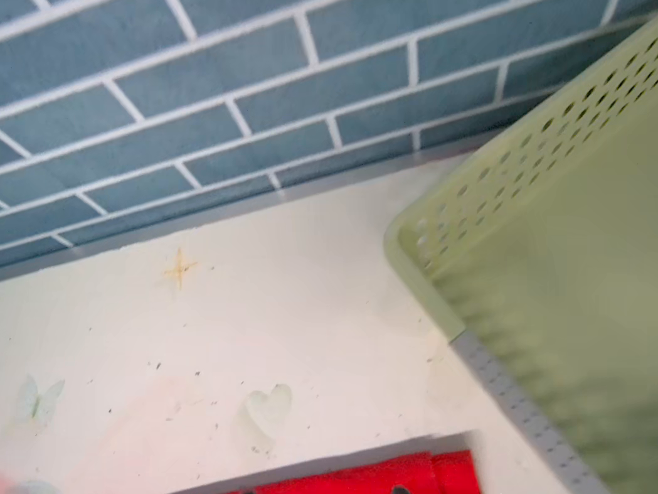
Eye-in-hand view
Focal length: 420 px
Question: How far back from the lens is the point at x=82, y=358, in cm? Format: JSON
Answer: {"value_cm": 33.4}

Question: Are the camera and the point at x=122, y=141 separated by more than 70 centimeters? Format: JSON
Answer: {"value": false}

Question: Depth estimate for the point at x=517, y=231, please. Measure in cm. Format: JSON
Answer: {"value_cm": 30.1}

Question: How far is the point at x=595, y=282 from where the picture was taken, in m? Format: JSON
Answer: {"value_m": 0.277}

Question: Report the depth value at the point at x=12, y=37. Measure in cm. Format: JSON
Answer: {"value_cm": 22.7}

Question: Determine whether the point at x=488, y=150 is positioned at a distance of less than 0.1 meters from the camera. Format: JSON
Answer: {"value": false}

